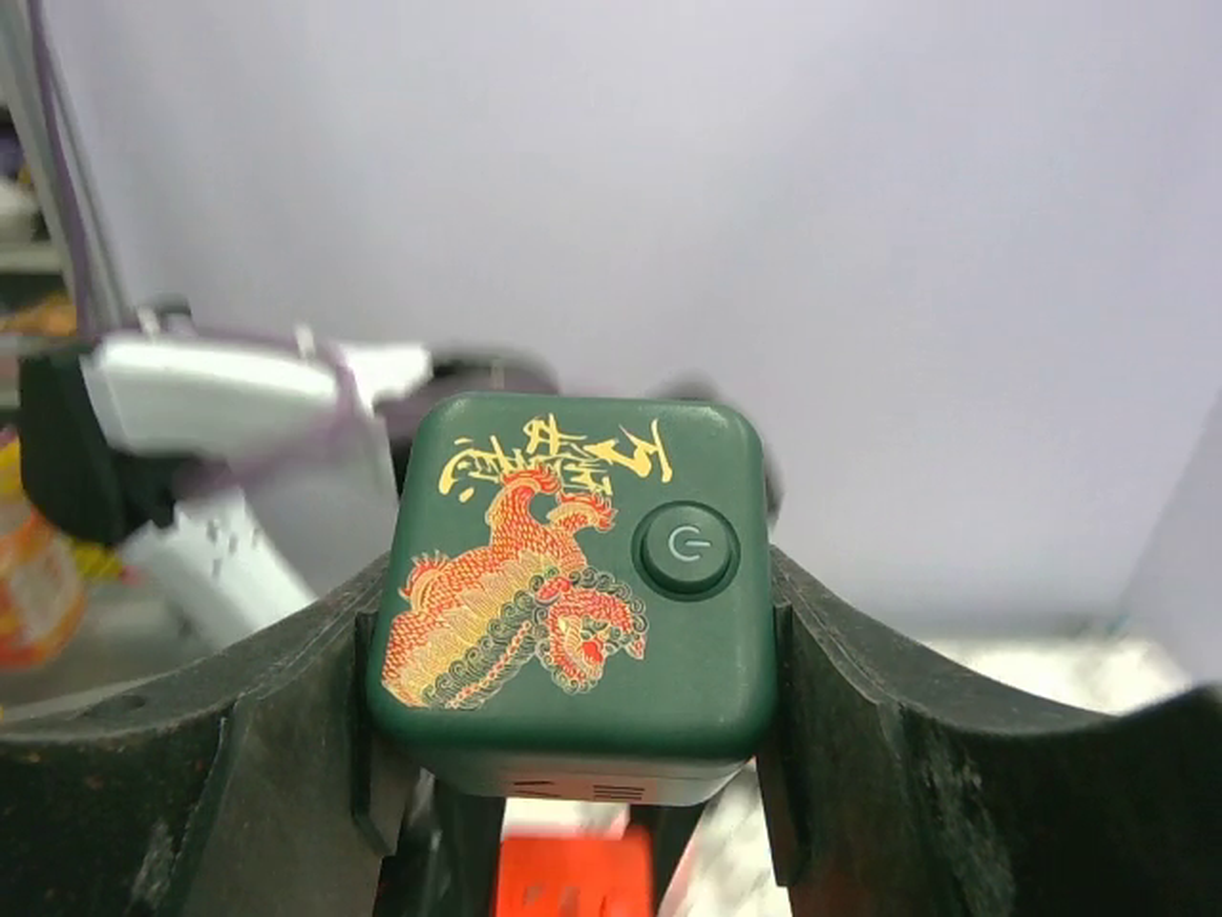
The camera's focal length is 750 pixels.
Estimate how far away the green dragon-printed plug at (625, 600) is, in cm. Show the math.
Actual size ~ 5.4 cm
Opposite edges: (387, 588), (771, 608)
Apparent size = sqrt((771 - 387)**2 + (608 - 588)**2) = 385 px
Depth = focal length * actual size / apparent size = 750 * 5.4 / 385 = 10.5 cm
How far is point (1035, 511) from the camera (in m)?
0.809
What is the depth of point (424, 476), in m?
0.117
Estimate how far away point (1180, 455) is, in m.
0.787
